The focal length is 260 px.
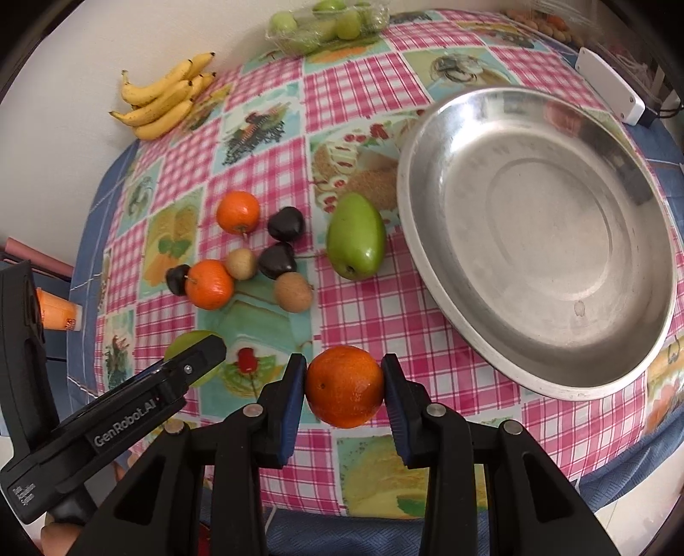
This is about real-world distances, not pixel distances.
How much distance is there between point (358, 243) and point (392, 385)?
78 millimetres

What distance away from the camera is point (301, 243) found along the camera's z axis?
190mm

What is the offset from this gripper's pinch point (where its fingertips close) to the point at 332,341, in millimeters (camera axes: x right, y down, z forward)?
(-6, -6, 37)

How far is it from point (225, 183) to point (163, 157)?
0.211 m

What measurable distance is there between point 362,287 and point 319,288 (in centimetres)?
2.9

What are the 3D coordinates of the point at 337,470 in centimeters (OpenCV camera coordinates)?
(-0.2, 11.5, 14.3)

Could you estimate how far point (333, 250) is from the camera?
0.485 feet

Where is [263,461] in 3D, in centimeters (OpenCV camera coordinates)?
(-2.3, 5.0, 6.4)

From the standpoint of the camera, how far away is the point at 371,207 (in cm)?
14.9

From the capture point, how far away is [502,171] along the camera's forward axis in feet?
0.498

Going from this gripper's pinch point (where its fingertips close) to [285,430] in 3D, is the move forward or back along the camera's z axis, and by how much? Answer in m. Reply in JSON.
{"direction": "back", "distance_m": 0.057}

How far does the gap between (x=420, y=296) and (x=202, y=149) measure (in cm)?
31.6

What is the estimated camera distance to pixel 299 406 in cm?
9.4

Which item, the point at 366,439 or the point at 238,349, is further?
the point at 238,349

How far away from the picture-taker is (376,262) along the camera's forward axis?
144 mm

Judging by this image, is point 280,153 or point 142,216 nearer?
point 280,153

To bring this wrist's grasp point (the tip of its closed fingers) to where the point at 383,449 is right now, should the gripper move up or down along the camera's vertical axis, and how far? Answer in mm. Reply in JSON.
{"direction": "down", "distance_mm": 59}

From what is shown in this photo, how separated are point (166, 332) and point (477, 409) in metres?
0.272

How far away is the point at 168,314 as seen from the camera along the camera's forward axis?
0.224m

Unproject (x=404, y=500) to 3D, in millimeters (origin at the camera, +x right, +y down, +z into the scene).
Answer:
(41, 131, 125)

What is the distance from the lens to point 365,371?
0.102 m

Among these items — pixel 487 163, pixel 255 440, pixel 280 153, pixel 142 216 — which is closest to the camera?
pixel 255 440

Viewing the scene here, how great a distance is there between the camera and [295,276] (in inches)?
6.39

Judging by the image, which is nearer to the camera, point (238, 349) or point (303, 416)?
point (303, 416)

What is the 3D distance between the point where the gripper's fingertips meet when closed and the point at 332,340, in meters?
0.039

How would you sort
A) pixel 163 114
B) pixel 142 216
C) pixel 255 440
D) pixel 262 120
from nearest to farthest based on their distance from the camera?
pixel 255 440
pixel 262 120
pixel 142 216
pixel 163 114

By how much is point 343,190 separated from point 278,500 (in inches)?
9.51
